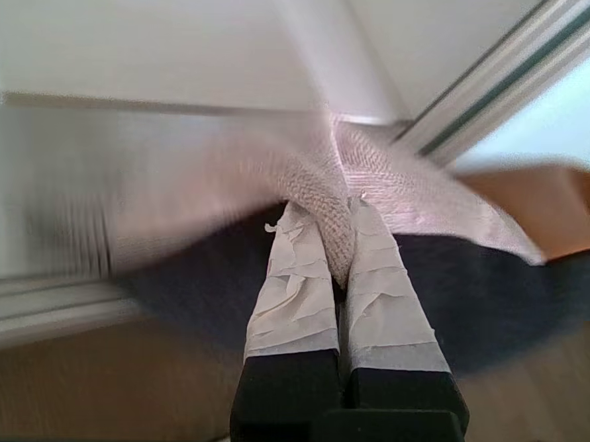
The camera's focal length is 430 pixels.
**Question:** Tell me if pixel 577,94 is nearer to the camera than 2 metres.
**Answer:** Yep.

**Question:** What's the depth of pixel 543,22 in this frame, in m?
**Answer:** 0.541 metres.

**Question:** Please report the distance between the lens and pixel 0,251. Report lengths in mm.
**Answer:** 734 millimetres.

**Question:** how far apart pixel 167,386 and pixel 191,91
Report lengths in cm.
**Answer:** 57.2 centimetres.

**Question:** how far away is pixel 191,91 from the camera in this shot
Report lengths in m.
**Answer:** 0.555 metres.

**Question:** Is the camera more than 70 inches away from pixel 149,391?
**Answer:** Nope.

